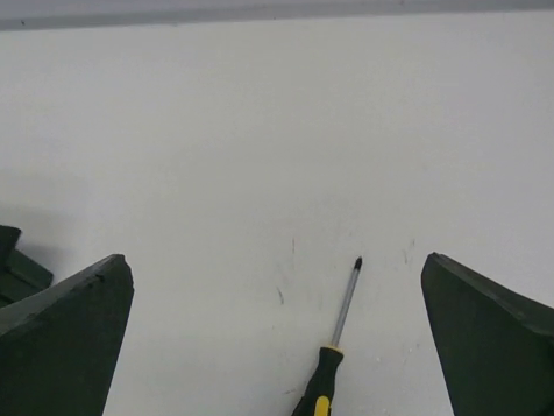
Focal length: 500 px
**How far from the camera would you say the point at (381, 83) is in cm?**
46

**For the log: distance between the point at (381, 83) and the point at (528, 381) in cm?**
41

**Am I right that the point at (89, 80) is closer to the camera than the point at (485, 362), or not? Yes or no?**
No.

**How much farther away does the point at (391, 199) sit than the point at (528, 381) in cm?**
32

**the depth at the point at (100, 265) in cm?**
13

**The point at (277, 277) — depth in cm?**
39

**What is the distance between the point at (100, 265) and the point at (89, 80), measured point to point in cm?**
41

